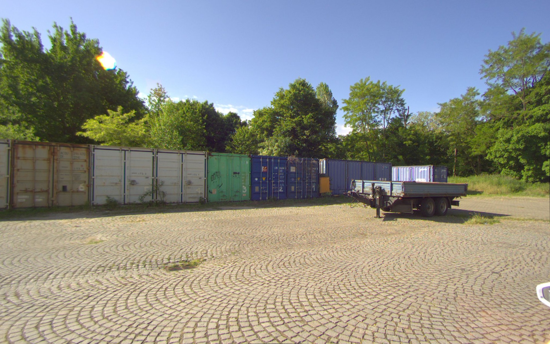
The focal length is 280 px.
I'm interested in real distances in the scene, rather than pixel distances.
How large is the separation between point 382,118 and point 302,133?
52.0 feet

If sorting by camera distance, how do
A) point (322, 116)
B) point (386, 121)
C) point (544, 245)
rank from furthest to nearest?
point (386, 121) → point (322, 116) → point (544, 245)

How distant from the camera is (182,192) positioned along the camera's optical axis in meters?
13.7

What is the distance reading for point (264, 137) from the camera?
132 ft

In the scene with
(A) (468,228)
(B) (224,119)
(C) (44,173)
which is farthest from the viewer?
(B) (224,119)

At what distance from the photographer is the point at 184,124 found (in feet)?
114

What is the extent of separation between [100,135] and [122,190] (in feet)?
18.6

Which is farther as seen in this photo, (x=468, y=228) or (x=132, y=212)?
(x=132, y=212)

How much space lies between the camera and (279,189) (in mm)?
16619

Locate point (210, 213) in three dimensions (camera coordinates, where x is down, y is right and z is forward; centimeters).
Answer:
(139, -247, 1049)

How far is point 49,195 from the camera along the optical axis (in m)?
10.9

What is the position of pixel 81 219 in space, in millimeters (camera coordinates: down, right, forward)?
(1333, -6039, 8707)

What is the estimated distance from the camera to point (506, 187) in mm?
25942

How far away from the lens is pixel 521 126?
3206 cm

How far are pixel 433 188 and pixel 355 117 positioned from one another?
100ft

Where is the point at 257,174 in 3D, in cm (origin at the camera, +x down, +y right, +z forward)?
(1, -113, 1583)

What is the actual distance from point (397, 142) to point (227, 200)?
35.7m

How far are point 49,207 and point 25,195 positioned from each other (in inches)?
36.0

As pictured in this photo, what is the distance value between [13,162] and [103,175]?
2.85 m

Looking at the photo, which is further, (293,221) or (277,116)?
(277,116)

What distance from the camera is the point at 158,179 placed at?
13010 mm

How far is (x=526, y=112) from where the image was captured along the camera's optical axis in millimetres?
36217
